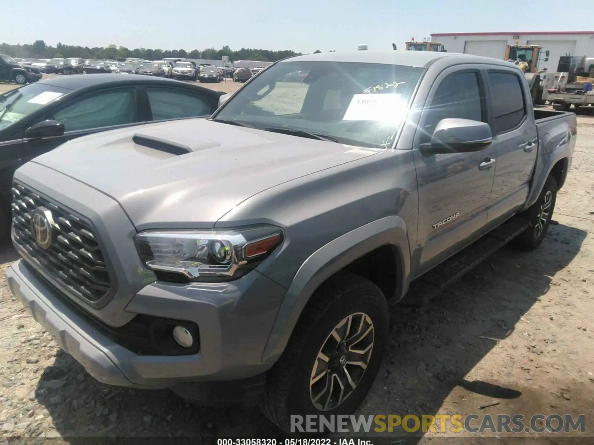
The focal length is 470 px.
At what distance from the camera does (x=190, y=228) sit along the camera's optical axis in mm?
1845

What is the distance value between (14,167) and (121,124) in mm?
1167

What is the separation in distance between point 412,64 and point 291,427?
7.55ft

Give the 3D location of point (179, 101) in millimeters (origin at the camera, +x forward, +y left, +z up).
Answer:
(5678, 1417, 1463)

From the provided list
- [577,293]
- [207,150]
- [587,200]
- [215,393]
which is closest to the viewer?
[215,393]

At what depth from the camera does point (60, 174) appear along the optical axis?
2301 mm

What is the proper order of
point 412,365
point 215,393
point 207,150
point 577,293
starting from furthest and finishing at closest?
point 577,293, point 412,365, point 207,150, point 215,393

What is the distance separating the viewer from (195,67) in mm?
44074

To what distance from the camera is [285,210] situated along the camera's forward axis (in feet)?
6.51

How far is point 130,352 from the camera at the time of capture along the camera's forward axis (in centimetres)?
191

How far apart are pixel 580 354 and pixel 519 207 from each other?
1.46 metres

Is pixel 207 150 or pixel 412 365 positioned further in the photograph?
pixel 412 365

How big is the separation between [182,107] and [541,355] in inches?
180

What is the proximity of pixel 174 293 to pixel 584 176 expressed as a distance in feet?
29.0

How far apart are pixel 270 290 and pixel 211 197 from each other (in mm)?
461

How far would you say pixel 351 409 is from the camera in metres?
2.59

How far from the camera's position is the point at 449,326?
3.61 meters

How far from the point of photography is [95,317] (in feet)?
6.82

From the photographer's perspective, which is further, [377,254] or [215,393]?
[377,254]

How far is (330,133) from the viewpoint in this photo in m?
2.88

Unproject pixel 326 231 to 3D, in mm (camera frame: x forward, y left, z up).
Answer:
(2082, -129, -40)

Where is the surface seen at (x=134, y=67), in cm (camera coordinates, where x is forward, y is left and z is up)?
(4309, 1483, 1414)

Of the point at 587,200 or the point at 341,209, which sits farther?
the point at 587,200
